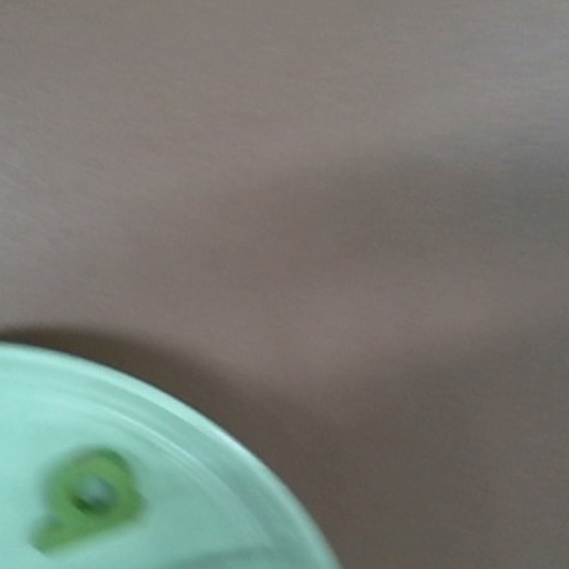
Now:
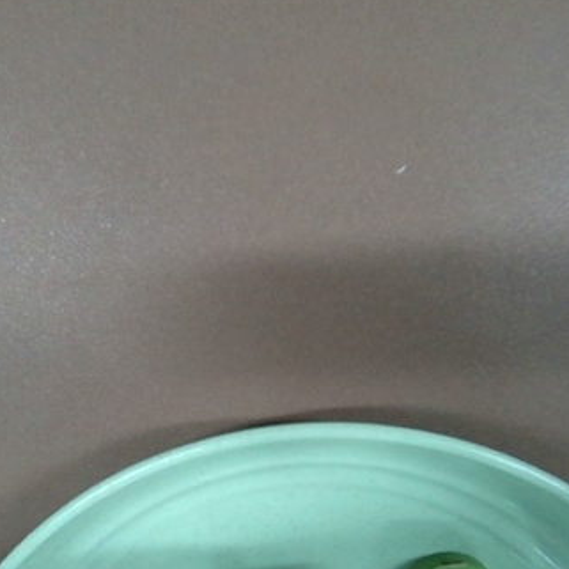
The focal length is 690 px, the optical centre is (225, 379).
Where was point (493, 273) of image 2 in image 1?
[80, 192]
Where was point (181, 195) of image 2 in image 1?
out of view
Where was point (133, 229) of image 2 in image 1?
out of view
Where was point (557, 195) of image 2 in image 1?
[122, 112]
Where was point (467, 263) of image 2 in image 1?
[55, 186]
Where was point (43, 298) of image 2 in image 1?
out of view
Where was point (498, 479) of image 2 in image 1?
[81, 375]
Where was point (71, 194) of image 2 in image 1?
out of view
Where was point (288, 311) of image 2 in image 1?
out of view
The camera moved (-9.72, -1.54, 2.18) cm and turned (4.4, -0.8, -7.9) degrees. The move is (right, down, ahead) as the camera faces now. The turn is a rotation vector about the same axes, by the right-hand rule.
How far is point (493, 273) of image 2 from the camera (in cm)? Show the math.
Match in image 1: (80, 192)
Lens distortion: small
Without the rotation = (80, 192) rotated by (-4.4, 0.8, 7.9) degrees = (115, 231)
Disparity in x = 115 - 493 = -378 px
Pixels from centre = 115 - 225 = -110 px
Depth = (focal length * move right - pixels from centre * move ahead) / disparity = (690 * (-9.72) - (-110) * 2.18) / (-378) = (-6706.8 - (-239.8)) / (-378) = -6467 / (-378) = 17.1 cm
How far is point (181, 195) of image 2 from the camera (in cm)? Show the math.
Match in image 1: out of view, so can't triangulate
Depth by eye ~ 17.2 cm
